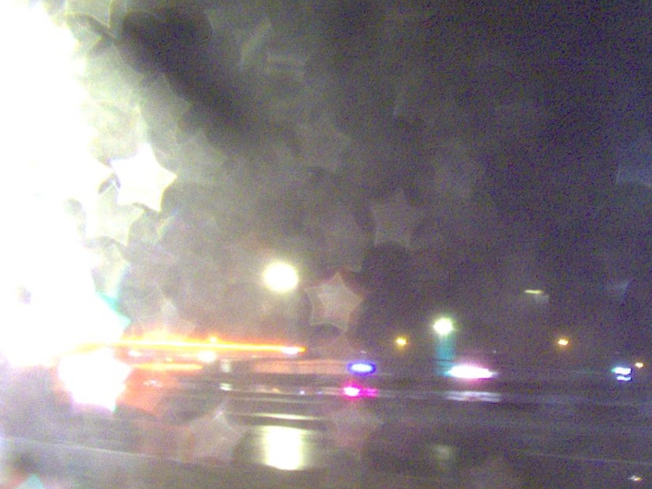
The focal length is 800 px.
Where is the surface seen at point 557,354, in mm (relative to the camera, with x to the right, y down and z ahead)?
(11741, 5366, 39459)

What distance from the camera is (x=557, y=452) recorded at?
11888 millimetres

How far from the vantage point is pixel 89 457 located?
480 inches

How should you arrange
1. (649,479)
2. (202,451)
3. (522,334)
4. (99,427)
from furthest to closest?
(522,334) → (99,427) → (202,451) → (649,479)

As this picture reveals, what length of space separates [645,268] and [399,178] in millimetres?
10979

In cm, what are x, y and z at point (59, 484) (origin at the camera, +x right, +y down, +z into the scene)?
(-832, 733, 2522)

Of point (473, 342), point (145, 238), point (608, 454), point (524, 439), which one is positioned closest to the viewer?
point (608, 454)

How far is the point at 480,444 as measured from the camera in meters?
13.4

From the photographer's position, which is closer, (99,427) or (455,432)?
(455,432)

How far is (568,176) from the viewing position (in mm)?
15799

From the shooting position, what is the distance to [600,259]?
16148mm

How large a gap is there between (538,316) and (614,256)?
79.5 ft

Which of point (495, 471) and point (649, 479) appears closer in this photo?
point (649, 479)

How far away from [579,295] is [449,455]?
591cm

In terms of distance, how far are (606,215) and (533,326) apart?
1006 inches

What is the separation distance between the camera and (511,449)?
12.5 m

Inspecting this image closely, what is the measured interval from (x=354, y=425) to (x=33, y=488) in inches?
517

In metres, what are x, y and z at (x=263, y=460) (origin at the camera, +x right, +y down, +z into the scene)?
(-0.93, 3.14, 11.85)

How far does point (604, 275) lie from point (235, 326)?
12014 mm

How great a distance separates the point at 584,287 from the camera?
16235 millimetres

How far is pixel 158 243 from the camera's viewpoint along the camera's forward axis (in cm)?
2328

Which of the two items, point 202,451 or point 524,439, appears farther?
point 524,439

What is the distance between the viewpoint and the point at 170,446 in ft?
44.6
